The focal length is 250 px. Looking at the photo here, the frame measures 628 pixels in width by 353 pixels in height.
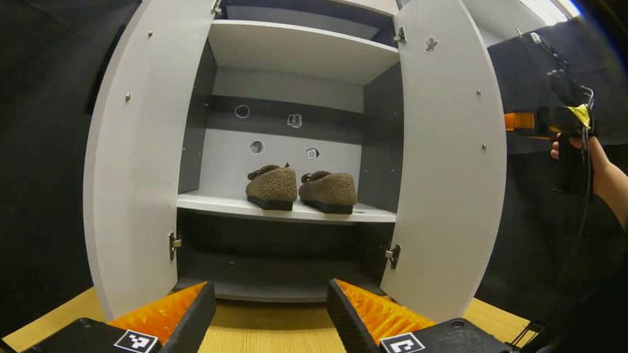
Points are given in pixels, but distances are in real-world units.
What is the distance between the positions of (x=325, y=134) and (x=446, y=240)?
1.637ft

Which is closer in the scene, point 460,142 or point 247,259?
point 460,142

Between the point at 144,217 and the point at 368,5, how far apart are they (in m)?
0.701

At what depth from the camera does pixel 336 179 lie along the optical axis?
16.65 inches

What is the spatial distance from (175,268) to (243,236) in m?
0.266

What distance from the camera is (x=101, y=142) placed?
144mm

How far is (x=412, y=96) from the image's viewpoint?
0.457 metres

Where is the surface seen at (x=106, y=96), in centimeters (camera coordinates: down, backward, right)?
(-7.8, -13.8, -17.1)

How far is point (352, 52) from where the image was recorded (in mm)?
520

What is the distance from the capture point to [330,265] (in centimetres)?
60.2

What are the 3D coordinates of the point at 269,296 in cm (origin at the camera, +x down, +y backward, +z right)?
(25.6, -40.0, -7.7)

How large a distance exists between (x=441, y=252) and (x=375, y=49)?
0.501 m

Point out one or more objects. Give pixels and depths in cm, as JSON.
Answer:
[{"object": "white shoe cabinet", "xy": [303, 49], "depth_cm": 52.8}]

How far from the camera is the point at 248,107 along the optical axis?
666mm

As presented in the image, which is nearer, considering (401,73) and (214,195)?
(401,73)

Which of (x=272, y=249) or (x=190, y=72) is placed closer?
(x=190, y=72)

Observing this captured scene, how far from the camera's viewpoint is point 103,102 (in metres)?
0.137

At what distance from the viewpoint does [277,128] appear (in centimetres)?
68.9
